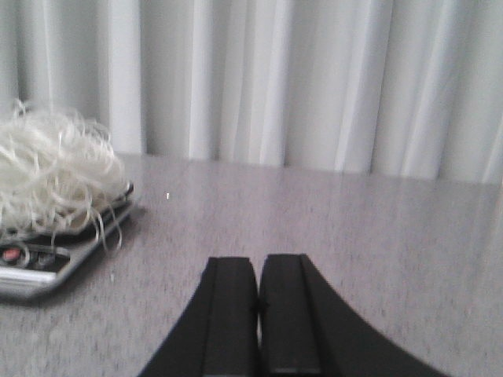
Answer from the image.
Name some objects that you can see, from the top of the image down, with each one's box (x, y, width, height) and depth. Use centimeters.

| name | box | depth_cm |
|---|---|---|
| white curtain | [0, 0, 503, 184] | 67.7 |
| white shredded paper pile | [0, 102, 127, 142] | 33.7 |

